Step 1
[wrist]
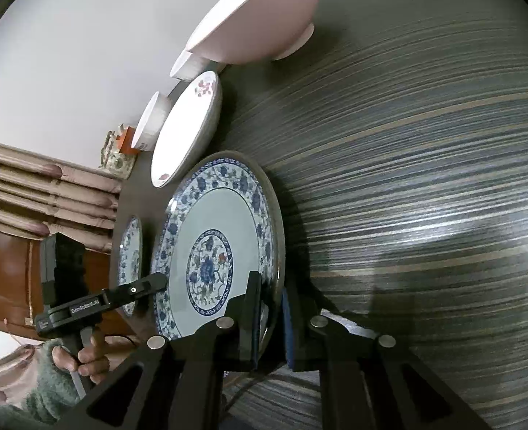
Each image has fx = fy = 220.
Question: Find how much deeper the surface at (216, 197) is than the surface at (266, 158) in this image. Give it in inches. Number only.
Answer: 1

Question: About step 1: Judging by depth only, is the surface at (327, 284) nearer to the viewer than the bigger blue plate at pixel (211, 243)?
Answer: Yes

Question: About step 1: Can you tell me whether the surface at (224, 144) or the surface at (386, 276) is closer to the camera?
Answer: surface at (386, 276)

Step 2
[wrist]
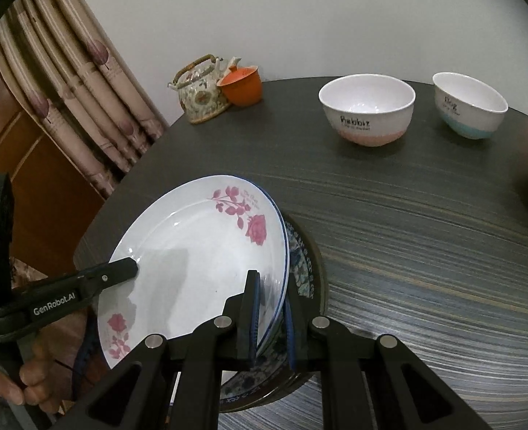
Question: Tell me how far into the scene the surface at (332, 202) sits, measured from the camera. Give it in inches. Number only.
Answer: 8

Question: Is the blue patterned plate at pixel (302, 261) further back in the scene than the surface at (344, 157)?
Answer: No

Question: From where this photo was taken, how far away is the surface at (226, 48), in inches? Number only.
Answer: 17

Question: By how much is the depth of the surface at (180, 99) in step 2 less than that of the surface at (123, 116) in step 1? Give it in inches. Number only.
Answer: 6

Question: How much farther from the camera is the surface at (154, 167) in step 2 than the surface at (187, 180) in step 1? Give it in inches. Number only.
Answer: 8

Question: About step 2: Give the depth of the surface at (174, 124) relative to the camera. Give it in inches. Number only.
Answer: 21

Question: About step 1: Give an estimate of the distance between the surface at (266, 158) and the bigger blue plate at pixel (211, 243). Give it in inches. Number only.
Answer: 3

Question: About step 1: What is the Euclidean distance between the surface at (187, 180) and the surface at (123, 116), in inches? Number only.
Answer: 24

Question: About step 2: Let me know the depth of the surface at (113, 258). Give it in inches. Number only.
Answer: 7

